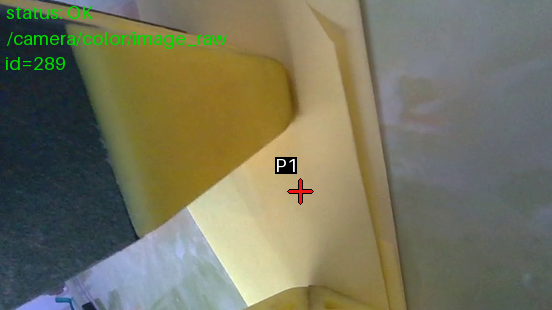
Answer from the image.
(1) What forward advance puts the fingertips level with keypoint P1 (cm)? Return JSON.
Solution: {"value_cm": 0.8}
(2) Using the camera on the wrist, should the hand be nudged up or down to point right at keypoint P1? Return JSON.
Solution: {"value": "up"}
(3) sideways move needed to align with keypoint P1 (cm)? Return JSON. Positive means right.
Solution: {"right_cm": -0.2}
